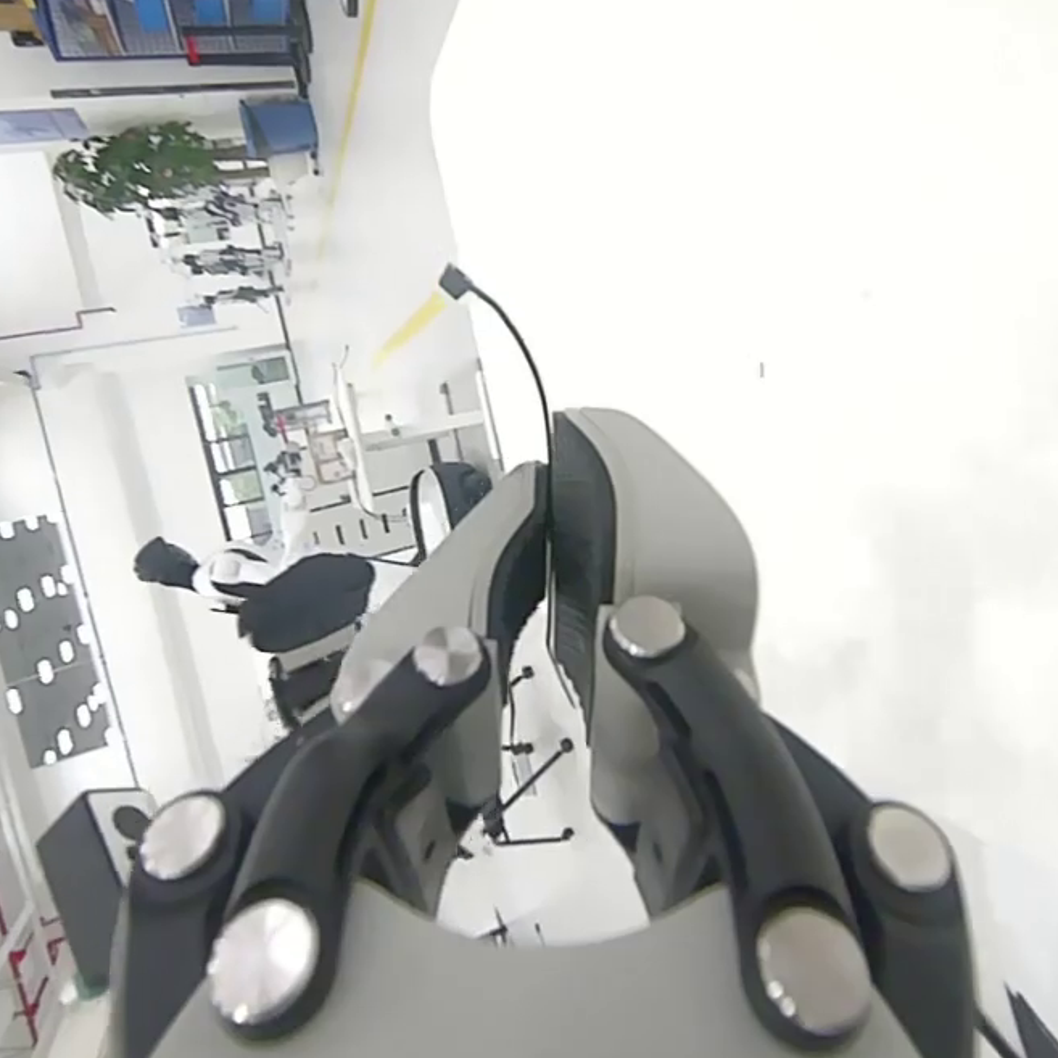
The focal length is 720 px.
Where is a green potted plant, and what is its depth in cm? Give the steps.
Location: (142, 165)
Opposite edges: (63, 187), (215, 146)
Size in the image = sqrt((215 - 63)^2 + (187 - 146)^2) = 157 px
Physical size: about 115.3 cm
Depth = focal length * physical size / size in the image = 720 * 115.3 / 157 = 528.8 cm
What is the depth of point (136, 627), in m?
6.596
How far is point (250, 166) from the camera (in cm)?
578.0
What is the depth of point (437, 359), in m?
3.685
